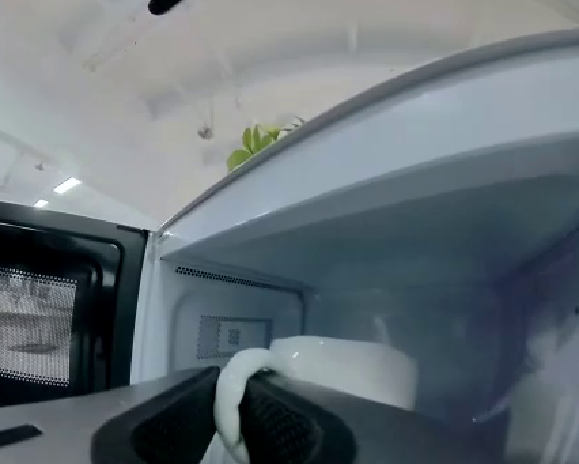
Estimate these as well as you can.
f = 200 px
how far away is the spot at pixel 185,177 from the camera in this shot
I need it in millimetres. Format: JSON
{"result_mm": 3312}
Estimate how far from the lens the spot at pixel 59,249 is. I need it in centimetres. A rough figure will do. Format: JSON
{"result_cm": 11}
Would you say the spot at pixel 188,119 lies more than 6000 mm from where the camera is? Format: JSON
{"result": false}
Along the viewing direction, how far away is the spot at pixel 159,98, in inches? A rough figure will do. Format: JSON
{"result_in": 90}
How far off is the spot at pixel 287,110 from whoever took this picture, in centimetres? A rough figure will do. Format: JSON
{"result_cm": 284}
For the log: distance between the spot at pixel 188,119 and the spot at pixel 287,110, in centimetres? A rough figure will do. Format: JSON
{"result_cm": 145}
